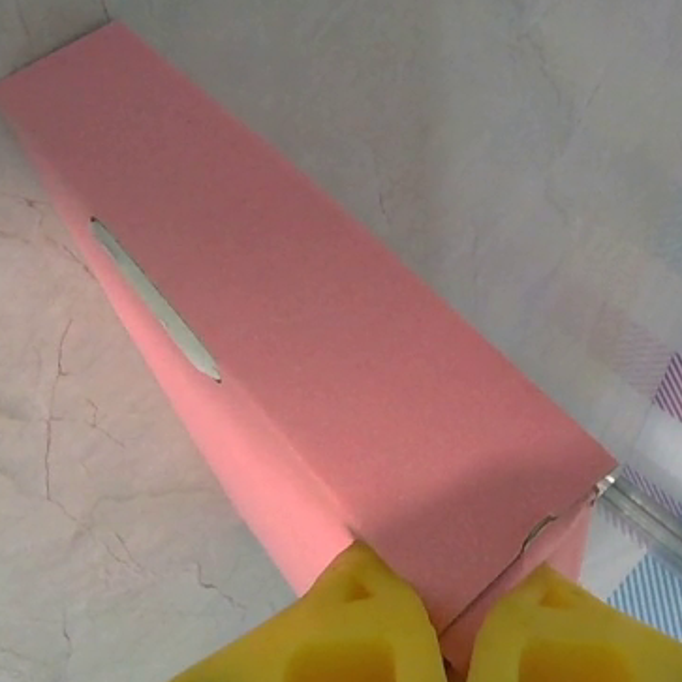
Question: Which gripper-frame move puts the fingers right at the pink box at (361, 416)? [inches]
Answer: You'd move 0.5 in left, 0.9 in up and 0.4 in forward.

